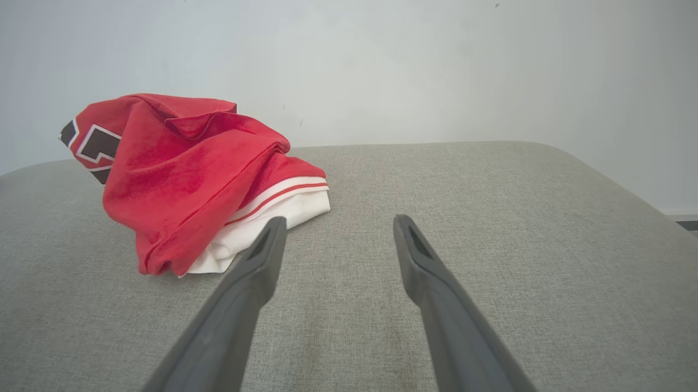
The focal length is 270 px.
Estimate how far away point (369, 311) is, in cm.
18.7
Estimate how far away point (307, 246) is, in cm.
23.5
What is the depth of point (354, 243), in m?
0.235
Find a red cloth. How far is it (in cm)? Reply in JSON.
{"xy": [202, 158], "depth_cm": 23.1}
